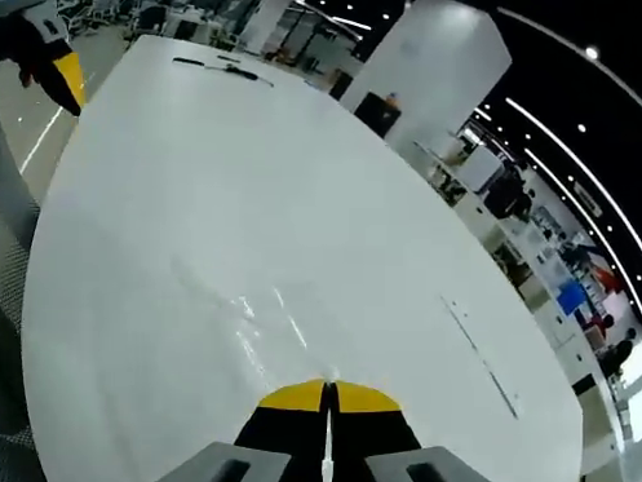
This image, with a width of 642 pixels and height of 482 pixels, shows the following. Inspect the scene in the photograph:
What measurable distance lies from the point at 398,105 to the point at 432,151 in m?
0.576

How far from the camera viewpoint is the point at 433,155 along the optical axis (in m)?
2.312

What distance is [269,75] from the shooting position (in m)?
1.155

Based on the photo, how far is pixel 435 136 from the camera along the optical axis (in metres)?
2.376

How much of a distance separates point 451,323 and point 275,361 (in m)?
0.336

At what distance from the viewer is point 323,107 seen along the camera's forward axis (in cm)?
114.5

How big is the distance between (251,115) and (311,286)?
50.3 centimetres

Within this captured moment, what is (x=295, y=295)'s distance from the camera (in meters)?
0.292

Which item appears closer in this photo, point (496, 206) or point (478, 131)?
point (496, 206)

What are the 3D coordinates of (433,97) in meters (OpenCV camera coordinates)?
(1.126, -1.468, 2.335)

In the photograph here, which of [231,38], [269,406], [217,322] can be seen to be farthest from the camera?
[231,38]

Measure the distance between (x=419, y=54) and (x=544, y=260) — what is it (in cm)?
223.9

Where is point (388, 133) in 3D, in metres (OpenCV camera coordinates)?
(0.660, -1.069, 2.514)

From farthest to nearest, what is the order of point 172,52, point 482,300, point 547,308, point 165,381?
point 547,308
point 172,52
point 482,300
point 165,381

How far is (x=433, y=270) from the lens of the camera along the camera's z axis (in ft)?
1.740

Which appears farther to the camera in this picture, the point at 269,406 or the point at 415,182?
the point at 415,182

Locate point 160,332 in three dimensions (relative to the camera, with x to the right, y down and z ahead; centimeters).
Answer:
(-12.9, 7.2, 18.3)

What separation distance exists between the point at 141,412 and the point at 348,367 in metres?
0.198

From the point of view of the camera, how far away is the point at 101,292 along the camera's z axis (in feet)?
0.562

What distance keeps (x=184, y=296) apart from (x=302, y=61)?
215.75 inches

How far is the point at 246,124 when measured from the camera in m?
0.557

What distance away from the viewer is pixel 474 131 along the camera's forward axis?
4.264 m

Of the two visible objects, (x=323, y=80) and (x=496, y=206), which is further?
(x=323, y=80)
